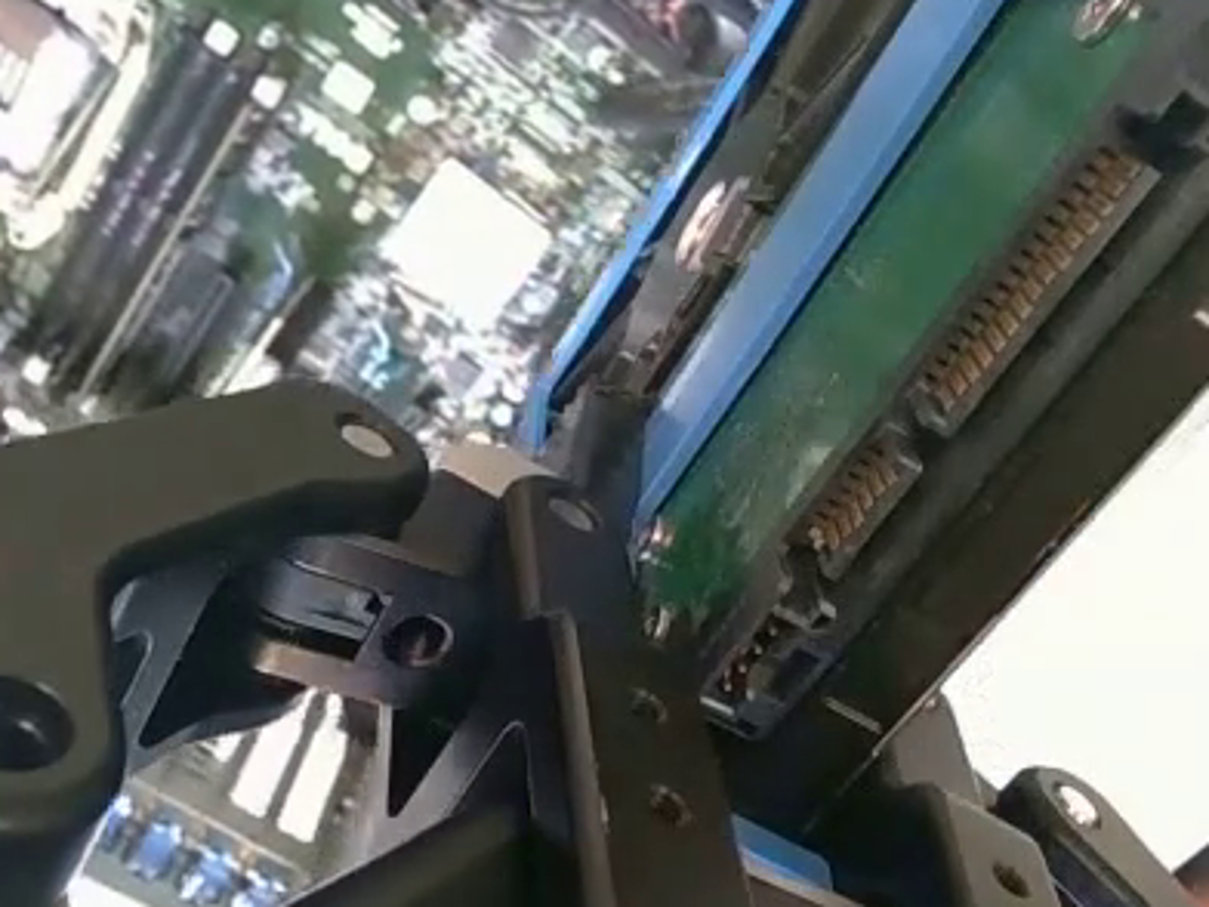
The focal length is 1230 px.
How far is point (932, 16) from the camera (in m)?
0.12
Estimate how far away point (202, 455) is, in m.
0.10
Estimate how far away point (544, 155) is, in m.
0.43
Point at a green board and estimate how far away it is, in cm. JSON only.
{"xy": [1016, 112], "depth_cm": 10.1}
